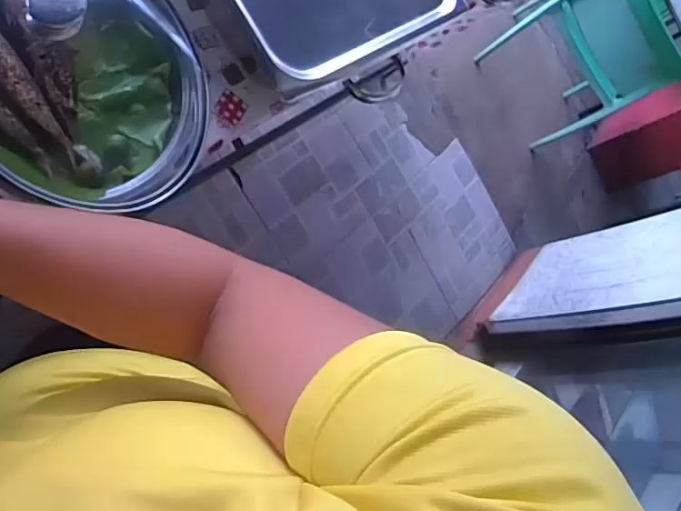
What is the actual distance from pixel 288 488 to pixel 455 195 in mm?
1827

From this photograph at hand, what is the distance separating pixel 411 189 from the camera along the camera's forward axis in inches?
72.23

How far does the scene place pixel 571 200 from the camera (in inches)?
101.09

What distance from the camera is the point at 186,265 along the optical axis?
0.287m

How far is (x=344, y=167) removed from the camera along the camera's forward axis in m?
1.691

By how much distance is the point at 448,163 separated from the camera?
1959mm

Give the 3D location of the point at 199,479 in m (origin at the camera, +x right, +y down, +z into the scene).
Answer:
(-0.046, 0.084, 0.192)

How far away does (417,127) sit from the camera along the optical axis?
189.8 centimetres

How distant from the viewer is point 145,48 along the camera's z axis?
49.6 cm

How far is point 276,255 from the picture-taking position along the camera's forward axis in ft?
4.999

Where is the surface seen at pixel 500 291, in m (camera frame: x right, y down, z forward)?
(0.576, 0.133, 1.925)

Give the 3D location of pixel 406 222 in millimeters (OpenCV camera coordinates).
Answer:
(214, -100, 1798)

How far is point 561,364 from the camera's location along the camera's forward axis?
160.7 centimetres
